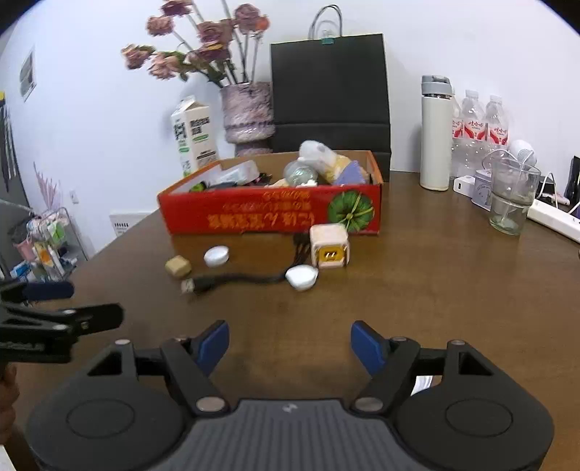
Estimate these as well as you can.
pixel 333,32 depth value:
46 cm.
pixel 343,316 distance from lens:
23 cm.
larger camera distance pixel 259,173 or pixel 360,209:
Pixel 259,173.
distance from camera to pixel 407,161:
59 cm.
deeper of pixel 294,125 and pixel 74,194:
Pixel 74,194.
